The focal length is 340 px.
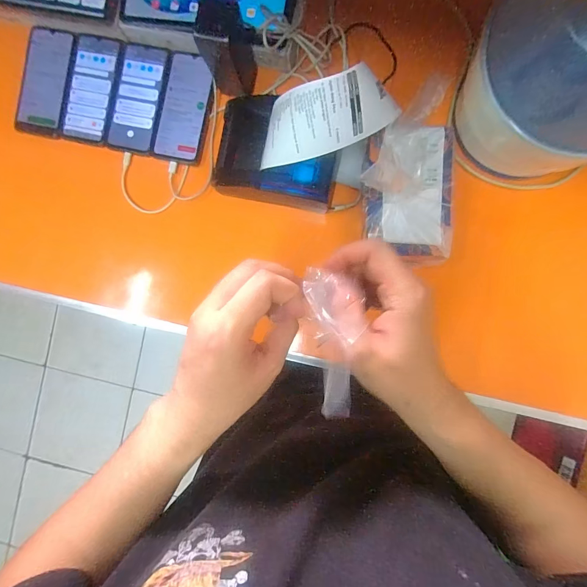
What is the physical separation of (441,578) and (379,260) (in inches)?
7.58

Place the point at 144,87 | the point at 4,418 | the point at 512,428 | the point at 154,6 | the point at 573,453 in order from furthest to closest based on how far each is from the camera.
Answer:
the point at 4,418 > the point at 512,428 > the point at 573,453 > the point at 144,87 > the point at 154,6

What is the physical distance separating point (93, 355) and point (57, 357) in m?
0.13

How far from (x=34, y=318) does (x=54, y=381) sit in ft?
0.92

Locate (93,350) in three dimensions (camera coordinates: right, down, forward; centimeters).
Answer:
(-84.4, 24.0, 145.0)

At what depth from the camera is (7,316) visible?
52.96 inches

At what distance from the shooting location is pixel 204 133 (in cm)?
51.2

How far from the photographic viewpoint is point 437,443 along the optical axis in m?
0.26

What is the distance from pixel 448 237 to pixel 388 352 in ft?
0.92

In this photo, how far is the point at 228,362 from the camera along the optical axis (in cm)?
21.9

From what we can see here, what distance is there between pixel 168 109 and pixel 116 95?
0.270ft

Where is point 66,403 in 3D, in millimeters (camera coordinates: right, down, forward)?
(-974, 469, 1478)

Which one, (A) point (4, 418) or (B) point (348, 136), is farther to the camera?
(A) point (4, 418)

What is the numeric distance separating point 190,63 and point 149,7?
0.08m

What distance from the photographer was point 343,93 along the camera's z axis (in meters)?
0.37

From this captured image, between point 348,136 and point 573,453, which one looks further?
point 573,453

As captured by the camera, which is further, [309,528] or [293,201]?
[293,201]

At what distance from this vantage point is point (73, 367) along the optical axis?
1.45m

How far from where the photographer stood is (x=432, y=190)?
1.457 feet

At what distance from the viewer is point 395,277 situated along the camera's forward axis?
233 millimetres

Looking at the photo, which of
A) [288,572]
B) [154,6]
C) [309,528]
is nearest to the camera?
[288,572]

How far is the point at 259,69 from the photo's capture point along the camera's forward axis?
1.617 feet

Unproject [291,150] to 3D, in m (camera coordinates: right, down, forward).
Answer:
(-0.003, -0.170, 0.404)
